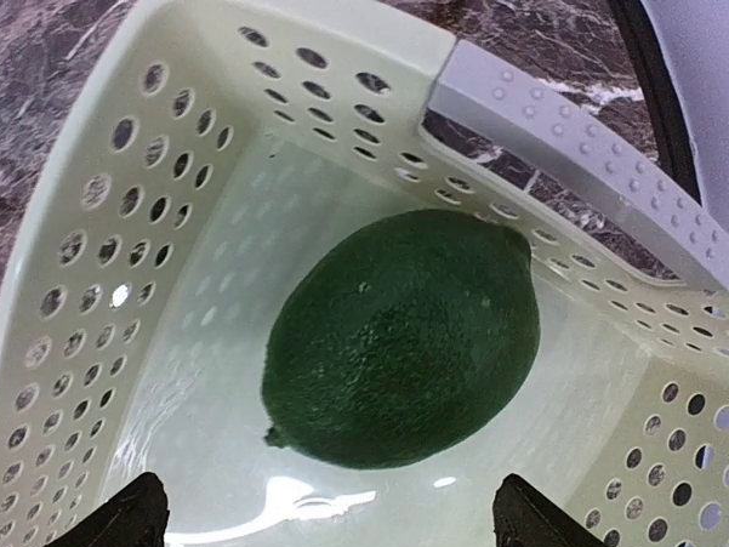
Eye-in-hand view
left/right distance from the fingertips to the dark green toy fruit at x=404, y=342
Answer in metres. 0.018 metres right.
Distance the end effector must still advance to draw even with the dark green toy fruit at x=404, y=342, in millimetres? Approx. 25 millimetres.
